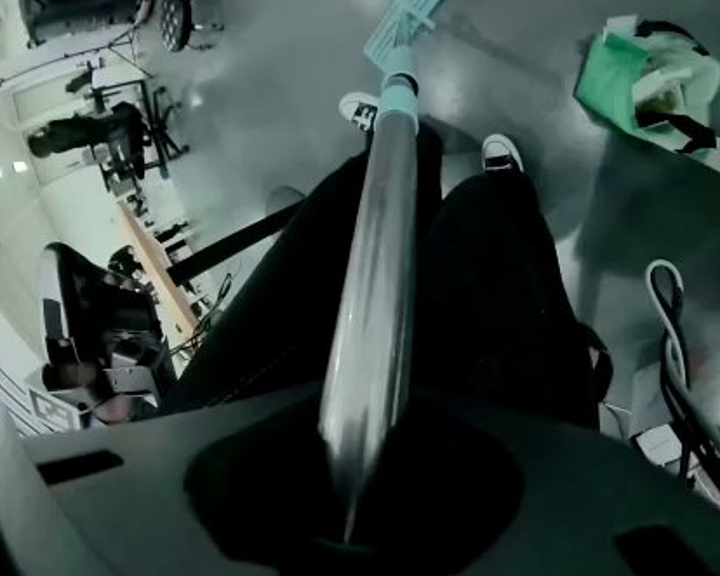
Along the camera's viewing axis, the point at 253,37 is 0.81m out.
The camera is separated from the point at 204,242 by 2.87m.
Out of the point at 588,246 and the point at 226,200, the one further from the camera is the point at 226,200.
The point at 557,241 appears at a camera distance of 0.66m.
Relative to the camera, the point at 186,197 sits at a depth of 2.43m.
The point at 230,185 sits 1.64m from the camera.
Taking depth into account, the point at 253,37 and the point at 588,246 are 1.55m apart.
The segment joining the point at 557,241 and the point at 204,242 has a length of 3.33m.
